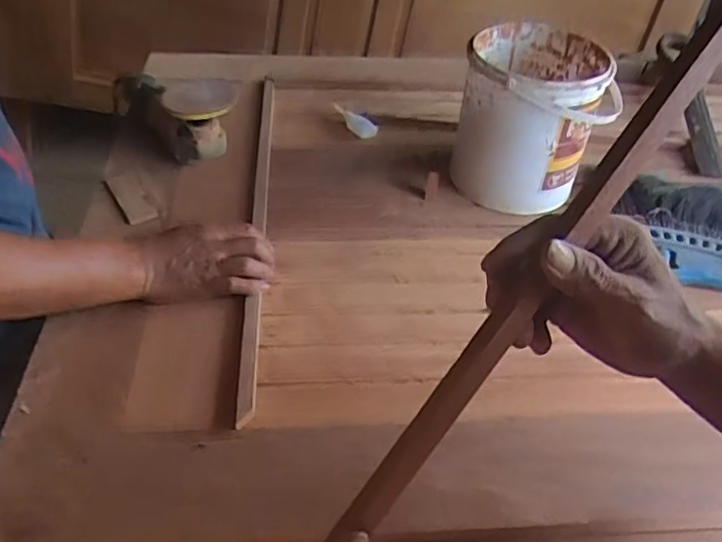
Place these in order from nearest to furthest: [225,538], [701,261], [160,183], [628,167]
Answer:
[628,167], [225,538], [701,261], [160,183]

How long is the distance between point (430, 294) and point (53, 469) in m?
0.418

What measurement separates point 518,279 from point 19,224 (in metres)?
0.563

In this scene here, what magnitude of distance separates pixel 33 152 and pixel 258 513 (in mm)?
1980

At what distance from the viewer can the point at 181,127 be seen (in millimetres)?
821

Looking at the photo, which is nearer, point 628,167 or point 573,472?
point 628,167

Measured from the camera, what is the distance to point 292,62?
107.7 centimetres

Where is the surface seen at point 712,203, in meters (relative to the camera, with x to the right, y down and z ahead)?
(0.481, -0.093, 0.859)

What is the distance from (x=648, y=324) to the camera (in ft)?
1.126

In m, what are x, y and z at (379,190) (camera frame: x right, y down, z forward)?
(0.026, -0.112, 0.875)

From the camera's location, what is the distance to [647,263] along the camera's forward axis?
1.191 feet

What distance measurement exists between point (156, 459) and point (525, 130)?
0.554 m

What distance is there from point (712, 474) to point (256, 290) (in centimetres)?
48.3

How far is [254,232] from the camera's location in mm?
723

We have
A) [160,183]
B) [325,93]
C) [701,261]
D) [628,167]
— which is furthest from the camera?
[325,93]

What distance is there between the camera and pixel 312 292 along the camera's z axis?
723 mm

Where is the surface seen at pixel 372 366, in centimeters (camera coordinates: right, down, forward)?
(1.2, 9.9, 65.9)

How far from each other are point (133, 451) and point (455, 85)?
0.802 metres

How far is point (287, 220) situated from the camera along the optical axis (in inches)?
32.21

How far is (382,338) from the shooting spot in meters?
0.686

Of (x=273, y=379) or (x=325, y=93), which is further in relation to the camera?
(x=325, y=93)

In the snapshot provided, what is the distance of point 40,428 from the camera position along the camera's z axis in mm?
576

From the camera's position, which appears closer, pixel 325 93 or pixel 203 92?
pixel 203 92
